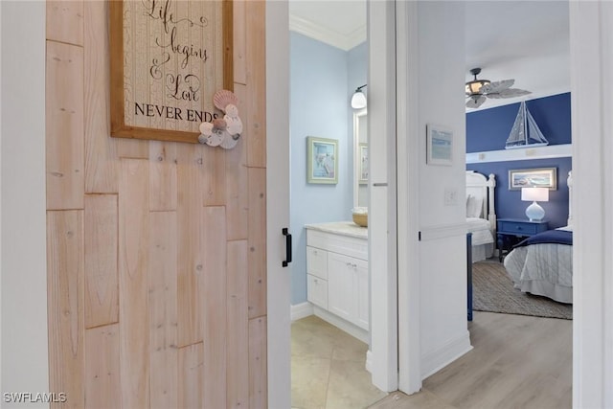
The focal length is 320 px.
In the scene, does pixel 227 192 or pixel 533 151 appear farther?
pixel 533 151

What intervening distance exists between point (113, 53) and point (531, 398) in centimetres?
268

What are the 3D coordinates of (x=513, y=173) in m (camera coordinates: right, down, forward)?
(3.99, -0.59, 6.13)

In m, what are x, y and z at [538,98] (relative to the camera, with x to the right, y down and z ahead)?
(4.19, -1.92, 5.75)

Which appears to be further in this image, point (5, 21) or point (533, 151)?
point (533, 151)

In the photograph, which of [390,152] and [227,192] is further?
[390,152]

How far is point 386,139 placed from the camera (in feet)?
6.31

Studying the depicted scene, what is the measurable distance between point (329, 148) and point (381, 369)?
2.09 m

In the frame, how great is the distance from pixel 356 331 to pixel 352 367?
1.59ft

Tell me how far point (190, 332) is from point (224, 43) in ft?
3.19

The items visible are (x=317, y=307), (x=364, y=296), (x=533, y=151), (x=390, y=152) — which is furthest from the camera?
(x=533, y=151)

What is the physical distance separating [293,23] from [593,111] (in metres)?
2.71

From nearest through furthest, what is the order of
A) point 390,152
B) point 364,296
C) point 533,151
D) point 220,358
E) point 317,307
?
point 220,358 → point 390,152 → point 364,296 → point 317,307 → point 533,151

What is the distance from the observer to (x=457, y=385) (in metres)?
2.05

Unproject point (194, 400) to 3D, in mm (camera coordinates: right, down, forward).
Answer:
(-368, 648, 1052)

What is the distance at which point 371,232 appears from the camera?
6.75 ft

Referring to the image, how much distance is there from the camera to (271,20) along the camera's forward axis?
120 cm

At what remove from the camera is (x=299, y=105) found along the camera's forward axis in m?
3.09

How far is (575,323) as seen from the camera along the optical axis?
1.06m

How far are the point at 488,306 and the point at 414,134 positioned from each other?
2509 mm

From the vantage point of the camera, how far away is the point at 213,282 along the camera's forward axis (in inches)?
42.4

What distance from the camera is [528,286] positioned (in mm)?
3711

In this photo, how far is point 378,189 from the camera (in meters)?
1.98
